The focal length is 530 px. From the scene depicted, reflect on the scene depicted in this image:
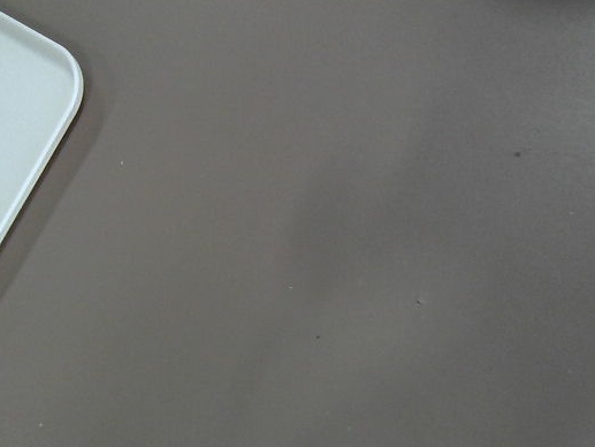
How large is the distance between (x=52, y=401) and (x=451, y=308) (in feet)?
0.831

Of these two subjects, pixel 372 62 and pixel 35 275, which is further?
pixel 35 275

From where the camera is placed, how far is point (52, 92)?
0.370 meters

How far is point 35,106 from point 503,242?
318 millimetres

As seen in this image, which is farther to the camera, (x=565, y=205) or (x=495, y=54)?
(x=495, y=54)

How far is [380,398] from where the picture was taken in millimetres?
284

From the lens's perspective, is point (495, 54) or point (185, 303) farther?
point (185, 303)

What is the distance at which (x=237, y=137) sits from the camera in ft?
1.082

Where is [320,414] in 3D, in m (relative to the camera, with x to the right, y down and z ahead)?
(0.013, 0.105, 0.291)

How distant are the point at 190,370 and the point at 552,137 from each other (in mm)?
241

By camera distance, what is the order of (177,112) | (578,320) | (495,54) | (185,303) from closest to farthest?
(578,320), (495,54), (185,303), (177,112)

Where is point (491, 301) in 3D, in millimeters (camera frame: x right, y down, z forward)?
(102, 41, 278)

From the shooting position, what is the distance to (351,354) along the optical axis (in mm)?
292

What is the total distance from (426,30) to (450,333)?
0.563ft

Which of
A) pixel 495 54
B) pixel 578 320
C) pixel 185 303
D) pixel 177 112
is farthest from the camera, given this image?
pixel 177 112

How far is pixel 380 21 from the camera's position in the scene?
31.8cm

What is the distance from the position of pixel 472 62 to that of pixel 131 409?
28.4 centimetres

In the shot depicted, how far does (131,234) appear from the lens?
338mm

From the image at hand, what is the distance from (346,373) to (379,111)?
150mm

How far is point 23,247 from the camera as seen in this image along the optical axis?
1.172 ft

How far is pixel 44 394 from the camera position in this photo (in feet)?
1.103

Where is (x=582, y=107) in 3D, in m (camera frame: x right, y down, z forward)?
(0.149, -0.061, 0.282)

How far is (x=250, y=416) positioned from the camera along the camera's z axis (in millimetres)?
300
